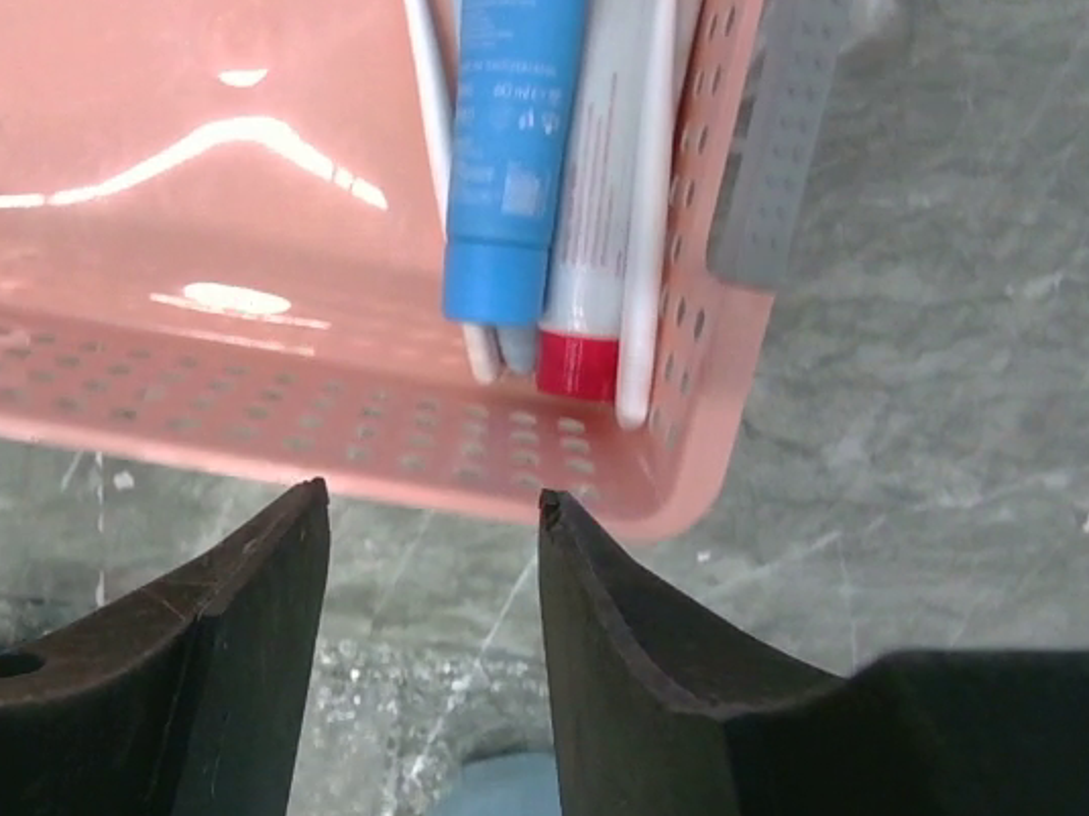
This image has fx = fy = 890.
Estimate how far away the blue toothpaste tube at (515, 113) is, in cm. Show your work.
Physical span ≈ 3.1 cm
Edges: (456, 109), (570, 118)
Apparent span = sqrt((570 - 456)^2 + (118 - 109)^2) = 114 px
Distance = focal length * physical span / apparent span = 890 * 3.1 / 114 = 24.2 cm
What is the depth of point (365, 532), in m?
0.308
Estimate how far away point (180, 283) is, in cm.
28.7
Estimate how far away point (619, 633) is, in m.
0.083
